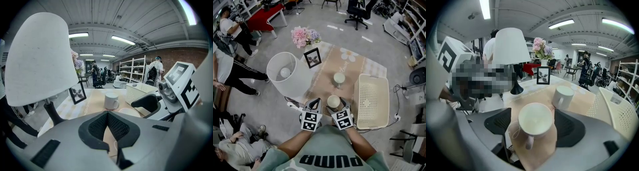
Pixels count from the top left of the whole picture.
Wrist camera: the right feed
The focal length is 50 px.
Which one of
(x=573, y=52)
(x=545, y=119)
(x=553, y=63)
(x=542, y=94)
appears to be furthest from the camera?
(x=573, y=52)

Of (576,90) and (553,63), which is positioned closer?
(576,90)

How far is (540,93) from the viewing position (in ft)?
1.060

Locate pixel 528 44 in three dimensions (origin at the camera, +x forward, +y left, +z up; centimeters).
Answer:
(241.7, 20.5, 226.3)

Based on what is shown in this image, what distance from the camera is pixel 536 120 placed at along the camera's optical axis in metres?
0.092

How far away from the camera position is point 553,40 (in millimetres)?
3298

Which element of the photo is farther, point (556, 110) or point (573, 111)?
point (573, 111)

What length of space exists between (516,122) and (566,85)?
448 mm

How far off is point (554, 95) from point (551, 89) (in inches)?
5.77

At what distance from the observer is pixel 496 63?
171 millimetres

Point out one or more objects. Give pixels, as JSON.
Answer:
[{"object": "cream basket", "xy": [619, 110]}]

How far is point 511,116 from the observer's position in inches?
7.43

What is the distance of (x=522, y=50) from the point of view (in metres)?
0.188

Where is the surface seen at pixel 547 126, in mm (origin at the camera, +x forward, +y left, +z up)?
(86, -30, -88)

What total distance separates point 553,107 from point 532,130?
17.9 centimetres

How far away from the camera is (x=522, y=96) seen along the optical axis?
29.8 centimetres

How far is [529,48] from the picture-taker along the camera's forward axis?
2.824m

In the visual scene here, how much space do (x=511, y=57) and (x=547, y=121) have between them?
0.228 metres
